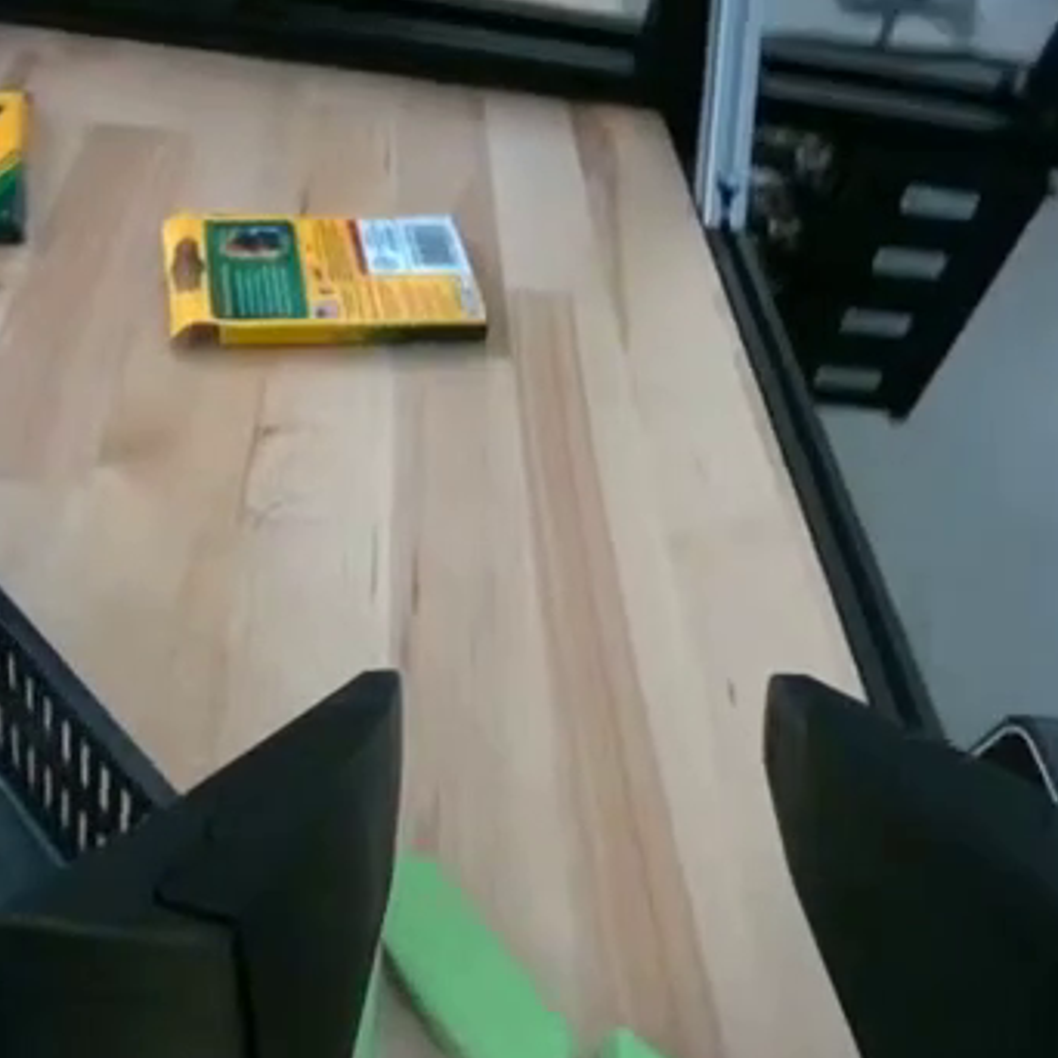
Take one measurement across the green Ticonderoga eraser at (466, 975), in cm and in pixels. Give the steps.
Actual span ≈ 2.2 cm
Endpoints: (421, 1012), (503, 946)
Apparent span = √((503 - 421)² + (1012 - 946)²) = 105 px
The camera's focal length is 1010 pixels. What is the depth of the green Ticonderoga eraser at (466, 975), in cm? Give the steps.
Distance from the camera = focal length × actual span / apparent span = 1010 × 2.2 / 105 = 21.2 cm
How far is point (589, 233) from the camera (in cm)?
43.7
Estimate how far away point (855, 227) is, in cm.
57.6
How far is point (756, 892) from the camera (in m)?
0.249
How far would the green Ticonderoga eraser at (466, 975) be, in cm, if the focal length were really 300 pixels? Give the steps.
Distance from the camera = focal length × actual span / apparent span = 300 × 2.2 / 105 = 6.3 cm
